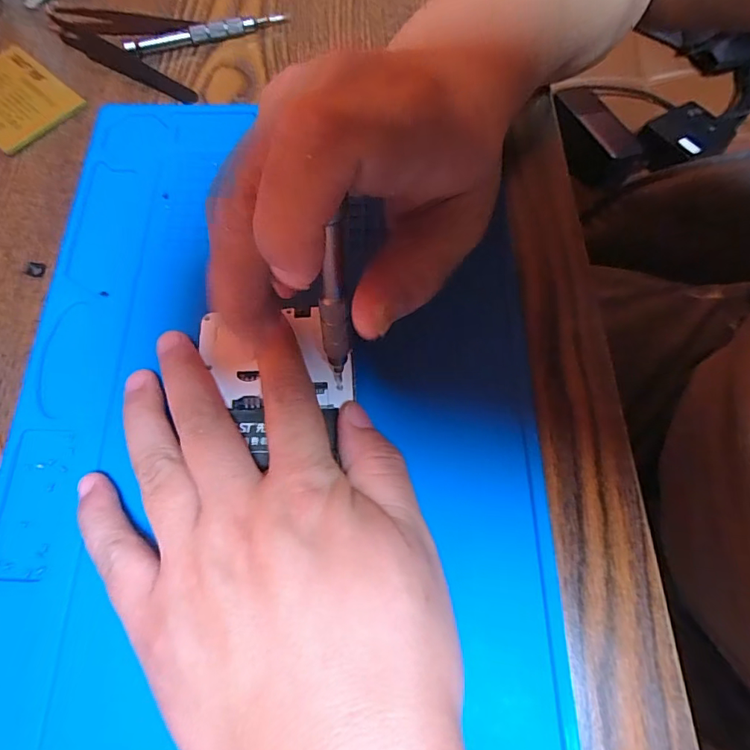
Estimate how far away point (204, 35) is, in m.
0.302
